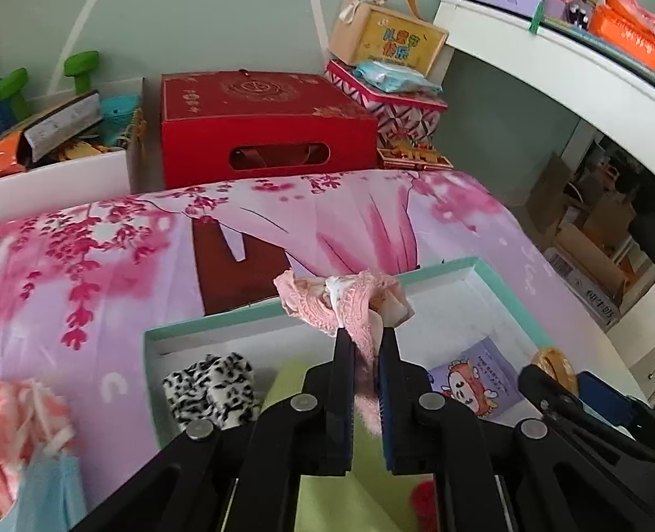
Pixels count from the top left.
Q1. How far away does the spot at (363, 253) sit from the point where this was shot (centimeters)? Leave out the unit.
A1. 31.3

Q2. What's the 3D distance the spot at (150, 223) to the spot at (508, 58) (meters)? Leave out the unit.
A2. 0.608

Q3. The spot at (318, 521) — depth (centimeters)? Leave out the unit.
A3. 12.7

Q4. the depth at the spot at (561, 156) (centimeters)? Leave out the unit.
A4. 132.7

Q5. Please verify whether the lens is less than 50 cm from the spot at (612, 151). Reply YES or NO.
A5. NO

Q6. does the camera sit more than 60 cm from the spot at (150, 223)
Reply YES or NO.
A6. NO

